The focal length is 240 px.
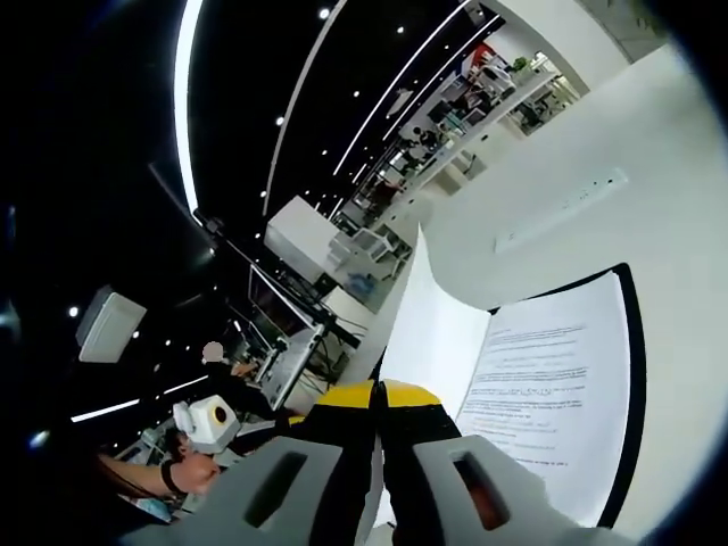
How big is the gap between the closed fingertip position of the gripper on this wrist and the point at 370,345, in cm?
51.5

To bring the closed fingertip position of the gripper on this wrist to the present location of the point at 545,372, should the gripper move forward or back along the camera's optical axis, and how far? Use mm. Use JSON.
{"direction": "forward", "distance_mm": 46}

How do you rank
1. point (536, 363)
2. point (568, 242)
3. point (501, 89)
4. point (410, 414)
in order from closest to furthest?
point (410, 414)
point (536, 363)
point (568, 242)
point (501, 89)

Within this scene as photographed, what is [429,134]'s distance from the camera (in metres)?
4.719

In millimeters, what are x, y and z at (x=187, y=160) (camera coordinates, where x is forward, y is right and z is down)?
(1406, -1601, -1002)

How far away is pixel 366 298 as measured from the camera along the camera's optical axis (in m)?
4.093

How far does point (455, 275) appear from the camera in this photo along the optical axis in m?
0.499

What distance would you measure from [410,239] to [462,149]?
4.384 feet

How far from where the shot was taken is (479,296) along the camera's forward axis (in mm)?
373

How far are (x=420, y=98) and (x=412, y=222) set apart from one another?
439.4cm

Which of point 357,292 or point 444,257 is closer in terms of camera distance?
point 444,257

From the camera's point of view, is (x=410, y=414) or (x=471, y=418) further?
(x=471, y=418)

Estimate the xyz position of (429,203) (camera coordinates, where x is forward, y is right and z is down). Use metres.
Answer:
(2.504, 0.606, -0.822)

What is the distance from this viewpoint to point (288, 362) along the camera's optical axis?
667 mm

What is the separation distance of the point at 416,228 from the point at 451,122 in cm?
348.7

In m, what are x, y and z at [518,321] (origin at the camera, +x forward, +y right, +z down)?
(0.245, 0.170, 0.051)

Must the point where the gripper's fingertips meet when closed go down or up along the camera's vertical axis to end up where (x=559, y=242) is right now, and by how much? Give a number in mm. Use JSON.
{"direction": "up", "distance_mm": 113}

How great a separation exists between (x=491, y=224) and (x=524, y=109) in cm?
395.6

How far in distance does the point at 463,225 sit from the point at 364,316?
1.611m

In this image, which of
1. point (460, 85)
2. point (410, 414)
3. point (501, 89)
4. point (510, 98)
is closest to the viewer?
point (410, 414)

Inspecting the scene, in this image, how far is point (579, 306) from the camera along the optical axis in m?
0.181

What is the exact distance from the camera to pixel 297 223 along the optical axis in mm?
4614

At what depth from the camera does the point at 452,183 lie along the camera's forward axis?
2.954 m

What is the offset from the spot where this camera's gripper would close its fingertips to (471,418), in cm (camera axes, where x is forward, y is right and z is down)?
(8.2, 9.8, 8.6)

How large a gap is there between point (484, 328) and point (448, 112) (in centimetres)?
587.3

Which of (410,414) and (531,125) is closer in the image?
(410,414)

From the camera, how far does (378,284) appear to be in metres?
4.127
